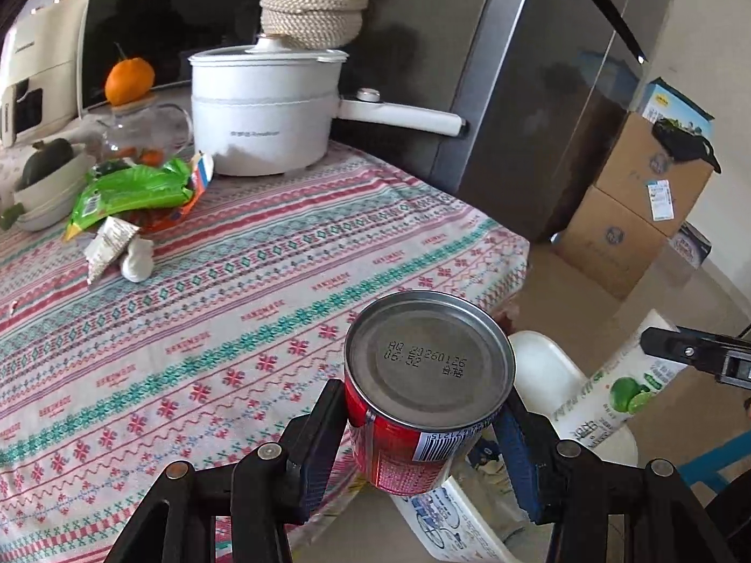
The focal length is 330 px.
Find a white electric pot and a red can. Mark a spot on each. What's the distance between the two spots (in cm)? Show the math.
White electric pot: at (267, 102), depth ≈ 32.0 cm
Red can: at (429, 365), depth ≈ 9.0 cm
Offset across the image ≈ 32.1 cm
Depth offset = 32.0 - 9.0 = 23.0 cm
Distance = √(offset across the image² + depth offset²) = √(32.1² + 23.0²) = 39.5 cm
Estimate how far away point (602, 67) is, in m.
0.606
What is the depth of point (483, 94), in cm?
46.8
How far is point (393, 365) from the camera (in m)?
0.089
